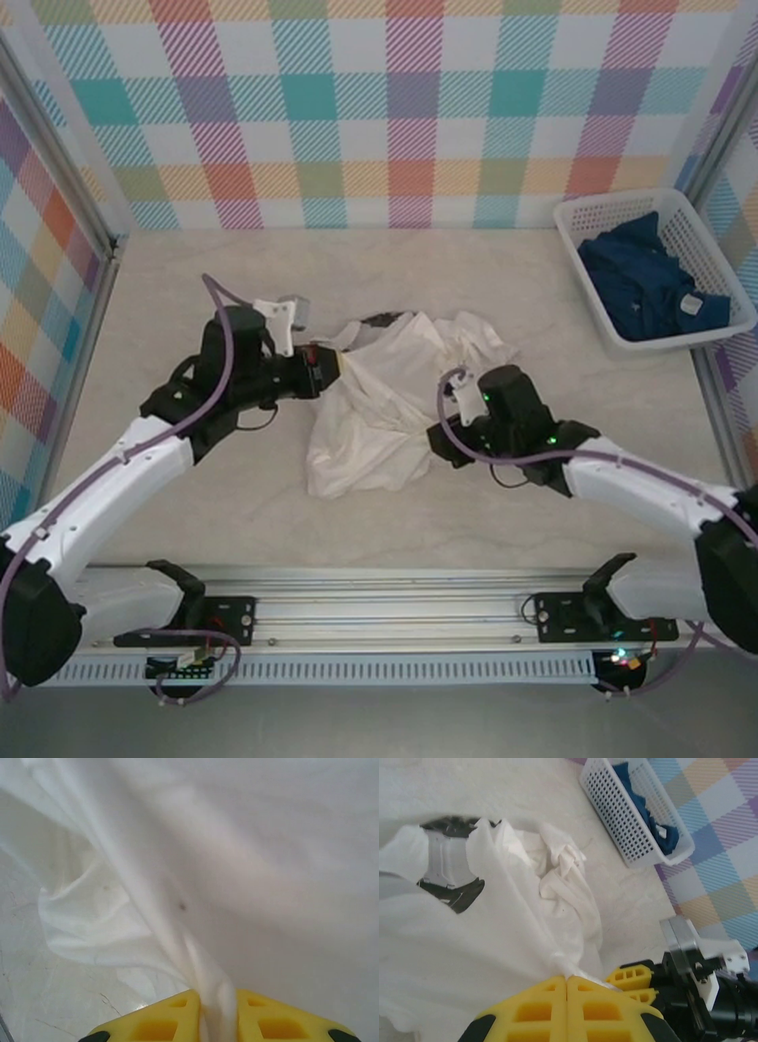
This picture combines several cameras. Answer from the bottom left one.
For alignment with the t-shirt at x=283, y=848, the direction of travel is right.
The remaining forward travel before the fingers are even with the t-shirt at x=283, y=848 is 10 cm.
